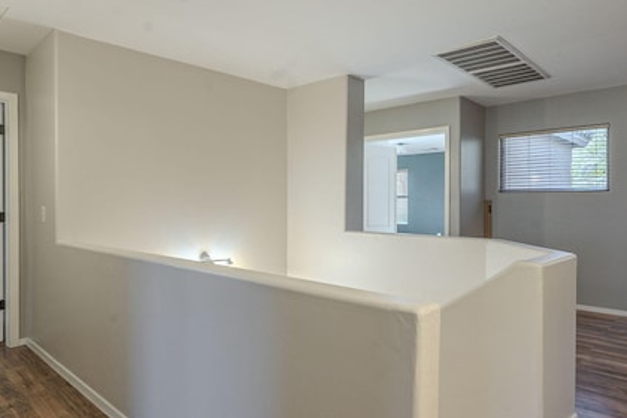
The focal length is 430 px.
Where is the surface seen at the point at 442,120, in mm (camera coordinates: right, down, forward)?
(1570, -1075, 5063)

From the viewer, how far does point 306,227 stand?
14.9 feet

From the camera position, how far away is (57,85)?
316cm

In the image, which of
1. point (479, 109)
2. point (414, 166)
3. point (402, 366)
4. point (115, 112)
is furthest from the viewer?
point (414, 166)

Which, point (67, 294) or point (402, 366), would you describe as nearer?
point (402, 366)

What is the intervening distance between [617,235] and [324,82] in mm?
3537

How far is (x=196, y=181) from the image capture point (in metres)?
3.97

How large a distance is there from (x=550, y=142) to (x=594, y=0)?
279cm

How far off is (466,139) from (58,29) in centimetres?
417

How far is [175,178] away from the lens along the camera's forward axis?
151 inches

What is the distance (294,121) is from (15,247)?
9.17ft

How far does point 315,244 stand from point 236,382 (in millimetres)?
2854

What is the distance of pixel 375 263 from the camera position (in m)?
3.87

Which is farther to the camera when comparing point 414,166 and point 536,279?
point 414,166

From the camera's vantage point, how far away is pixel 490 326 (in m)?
1.96

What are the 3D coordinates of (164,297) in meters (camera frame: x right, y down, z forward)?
(-0.69, 0.41, 2.02)

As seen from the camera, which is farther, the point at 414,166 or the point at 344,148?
the point at 414,166

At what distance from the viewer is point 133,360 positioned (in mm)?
2275

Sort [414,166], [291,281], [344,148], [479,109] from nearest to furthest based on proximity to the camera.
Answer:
[291,281]
[344,148]
[479,109]
[414,166]

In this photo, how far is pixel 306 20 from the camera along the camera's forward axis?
290 centimetres

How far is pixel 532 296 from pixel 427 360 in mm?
1051

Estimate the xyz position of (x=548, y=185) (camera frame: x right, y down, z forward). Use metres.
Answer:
(2.85, -0.28, 5.02)

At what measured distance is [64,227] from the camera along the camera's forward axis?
126 inches
